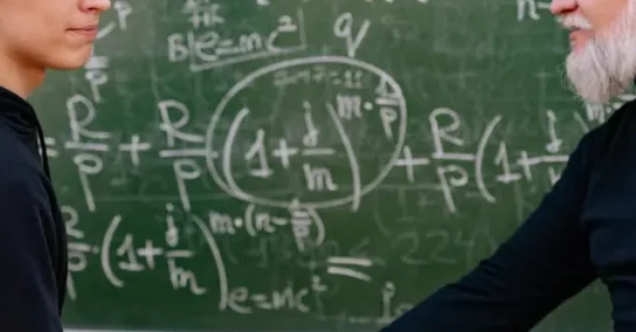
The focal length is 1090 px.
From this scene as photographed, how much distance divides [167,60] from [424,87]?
0.63 m

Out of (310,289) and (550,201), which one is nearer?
(550,201)

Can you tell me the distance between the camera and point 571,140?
2576 mm

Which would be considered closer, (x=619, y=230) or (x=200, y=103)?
(x=619, y=230)

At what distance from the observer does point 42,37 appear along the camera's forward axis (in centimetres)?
155

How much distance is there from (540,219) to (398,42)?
29.1 inches

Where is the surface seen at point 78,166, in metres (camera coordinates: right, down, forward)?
(-0.59, 0.00, 2.71)

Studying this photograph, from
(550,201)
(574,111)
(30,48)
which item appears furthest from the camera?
(574,111)

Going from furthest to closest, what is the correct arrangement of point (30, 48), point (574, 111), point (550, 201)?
point (574, 111), point (550, 201), point (30, 48)

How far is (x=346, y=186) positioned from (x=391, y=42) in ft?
1.18

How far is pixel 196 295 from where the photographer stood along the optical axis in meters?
2.70

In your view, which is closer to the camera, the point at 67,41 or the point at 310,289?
the point at 67,41

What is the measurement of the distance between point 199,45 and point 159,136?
9.6 inches

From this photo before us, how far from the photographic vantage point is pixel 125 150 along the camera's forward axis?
2690mm

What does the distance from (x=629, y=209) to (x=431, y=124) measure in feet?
3.07

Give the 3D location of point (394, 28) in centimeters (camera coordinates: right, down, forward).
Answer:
(18, -33, 260)

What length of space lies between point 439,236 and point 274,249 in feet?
1.32

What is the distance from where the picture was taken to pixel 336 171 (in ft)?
8.61

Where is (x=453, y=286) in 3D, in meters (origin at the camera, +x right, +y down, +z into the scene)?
(0.26, 0.23, 2.08)

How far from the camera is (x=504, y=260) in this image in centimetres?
205

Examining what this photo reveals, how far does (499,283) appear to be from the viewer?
80.5 inches

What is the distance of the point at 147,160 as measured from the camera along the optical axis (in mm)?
2683

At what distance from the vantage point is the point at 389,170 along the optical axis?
2611mm
